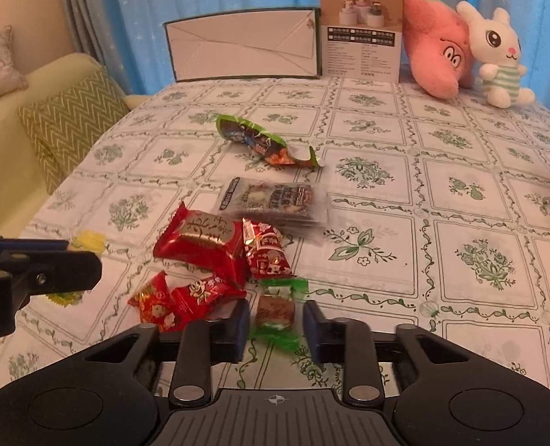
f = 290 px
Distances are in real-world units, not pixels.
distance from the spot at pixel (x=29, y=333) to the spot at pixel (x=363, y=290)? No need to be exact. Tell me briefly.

Looks like 250 mm.

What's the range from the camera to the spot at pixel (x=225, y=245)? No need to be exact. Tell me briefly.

Roughly 177 mm from the viewpoint.

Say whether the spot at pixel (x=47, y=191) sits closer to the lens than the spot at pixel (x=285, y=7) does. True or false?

False

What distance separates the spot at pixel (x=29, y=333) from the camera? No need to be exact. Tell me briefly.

162 mm from the camera.

